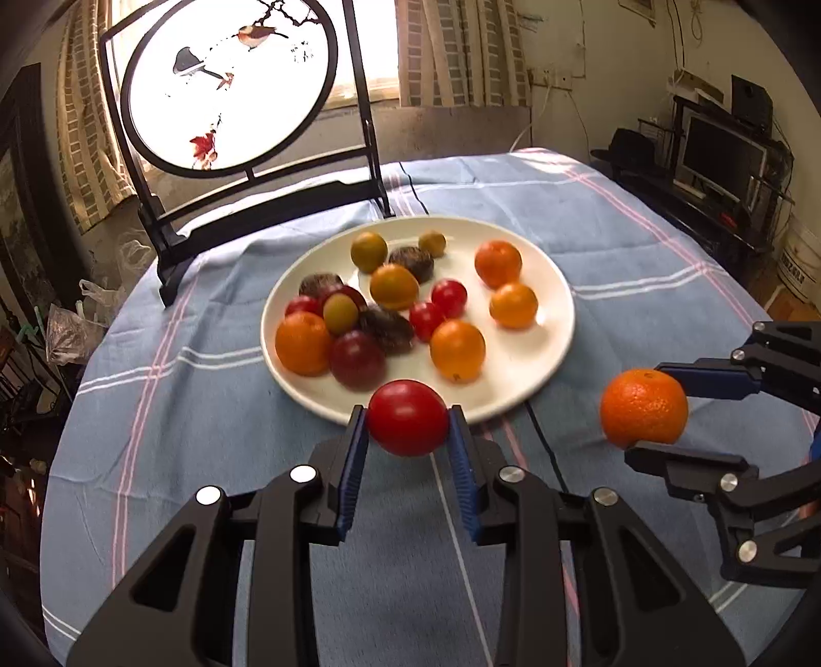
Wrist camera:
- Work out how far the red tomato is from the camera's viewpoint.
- I'd estimate 10.7 cm.
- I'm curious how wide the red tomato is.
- Around 2.9 cm, I'd say.
